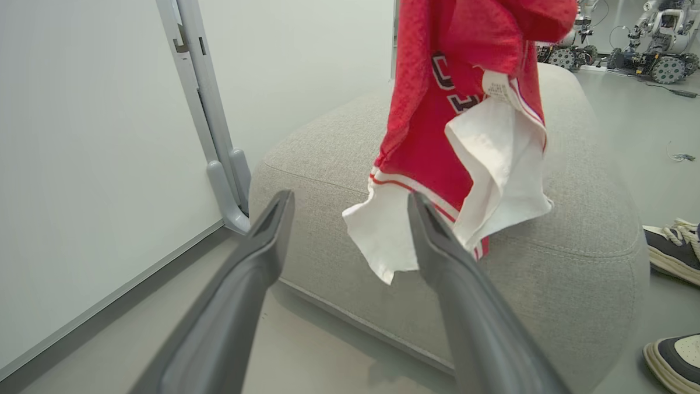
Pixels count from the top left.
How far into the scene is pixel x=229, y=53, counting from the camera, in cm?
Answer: 62.3 centimetres
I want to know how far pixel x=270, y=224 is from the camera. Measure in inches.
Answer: 3.5 inches
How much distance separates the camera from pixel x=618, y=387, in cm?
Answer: 46.2 centimetres
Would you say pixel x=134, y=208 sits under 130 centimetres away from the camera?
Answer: Yes
